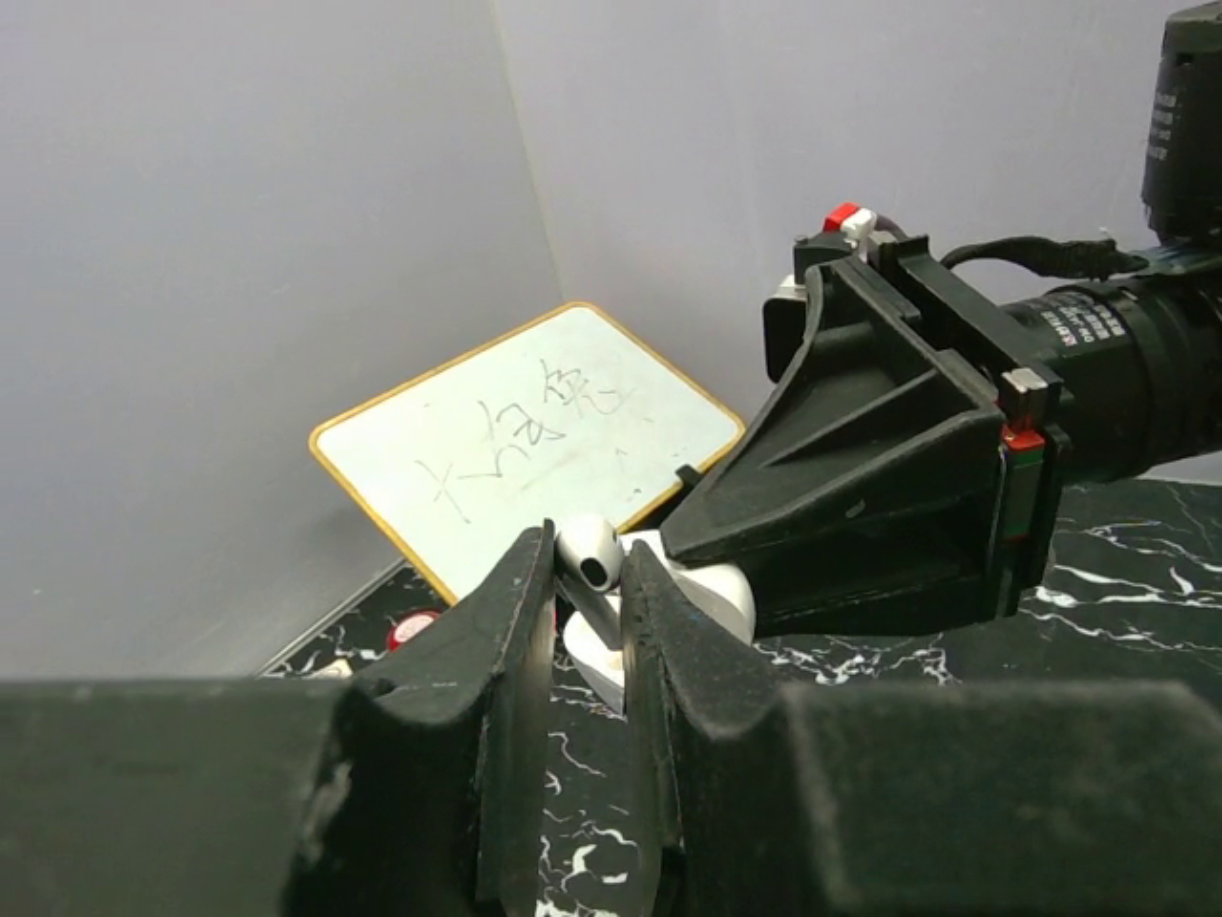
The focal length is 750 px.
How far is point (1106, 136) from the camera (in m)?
0.459
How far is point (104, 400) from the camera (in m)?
0.475
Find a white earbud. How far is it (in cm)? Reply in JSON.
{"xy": [587, 543], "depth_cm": 13.7}
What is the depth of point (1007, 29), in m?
0.463
